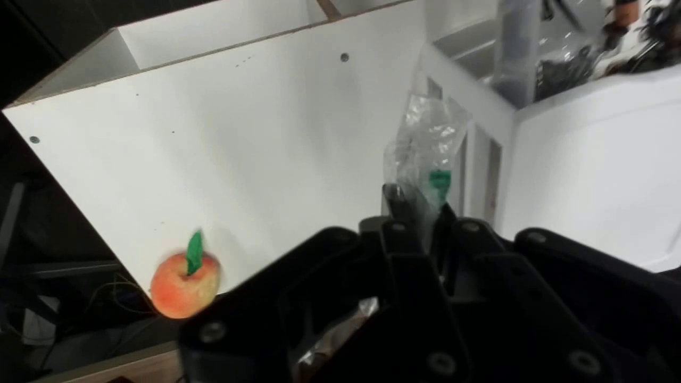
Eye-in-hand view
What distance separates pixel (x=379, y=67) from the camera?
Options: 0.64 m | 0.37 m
0.37 m
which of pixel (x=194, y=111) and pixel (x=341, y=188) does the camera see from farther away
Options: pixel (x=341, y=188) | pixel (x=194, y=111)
pixel (x=341, y=188)
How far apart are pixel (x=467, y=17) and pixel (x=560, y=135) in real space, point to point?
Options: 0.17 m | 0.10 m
0.17 m
